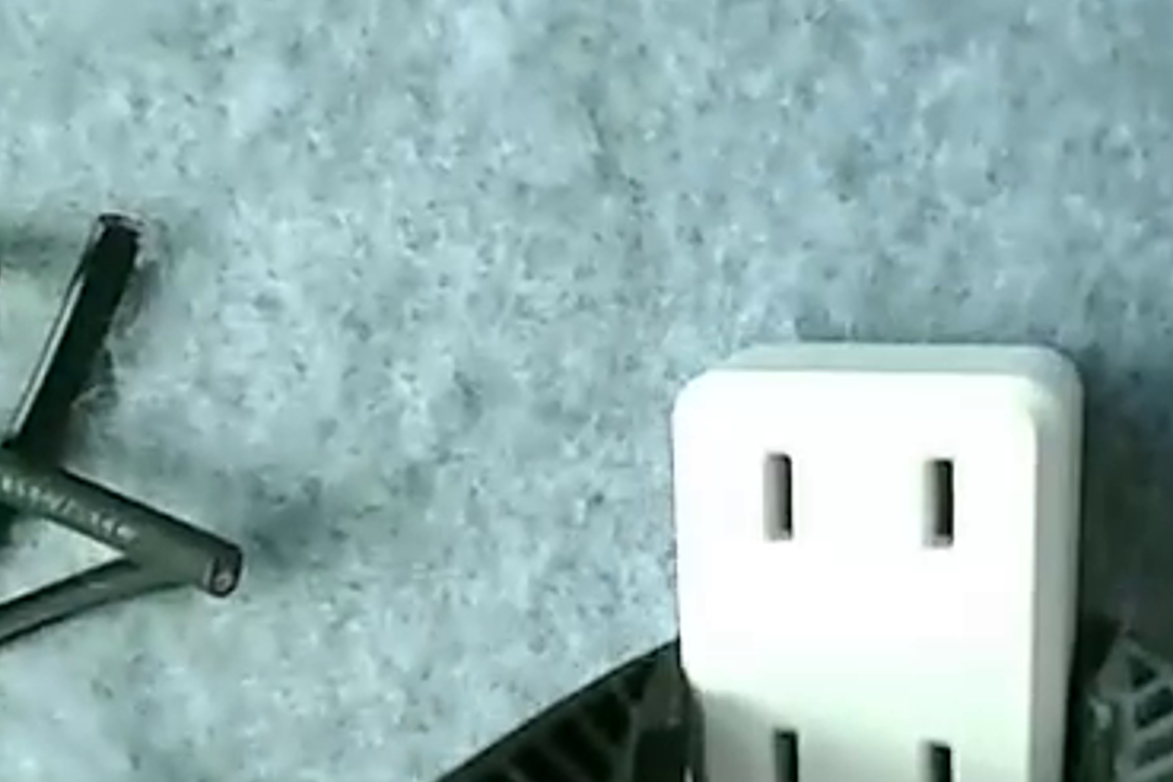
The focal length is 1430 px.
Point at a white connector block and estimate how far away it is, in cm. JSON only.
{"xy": [878, 497], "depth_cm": 10.9}
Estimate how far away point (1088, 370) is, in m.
0.116
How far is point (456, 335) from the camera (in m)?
0.134
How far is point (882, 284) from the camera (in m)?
0.120
